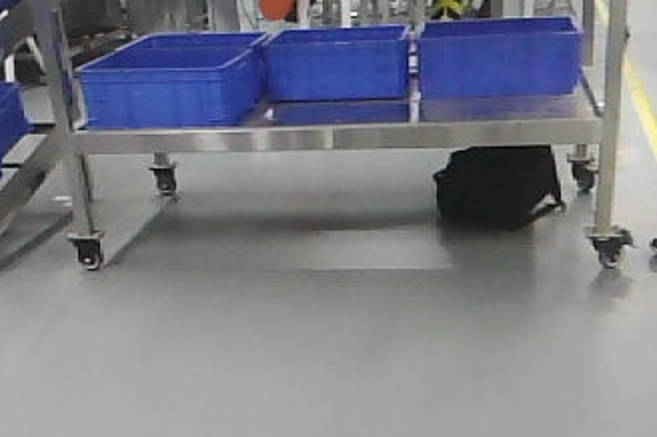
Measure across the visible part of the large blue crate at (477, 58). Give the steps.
Real span ≈ 42.0 cm
Edge pixels: (418, 61), (578, 54)
Span in pixels = sqrt((578 - 418)^2 + (61 - 54)^2) = 160 px
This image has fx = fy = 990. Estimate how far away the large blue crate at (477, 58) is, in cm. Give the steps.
Distance = focal length * real span / span in pixels = 990 * 42.0 / 160 = 259.9 cm
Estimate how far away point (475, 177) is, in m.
2.78
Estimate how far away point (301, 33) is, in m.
2.87
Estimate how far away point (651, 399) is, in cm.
191.1
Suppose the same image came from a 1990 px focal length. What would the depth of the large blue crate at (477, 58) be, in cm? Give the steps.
Distance = focal length * real span / span in pixels = 1990 * 42.0 / 160 = 522.4 cm
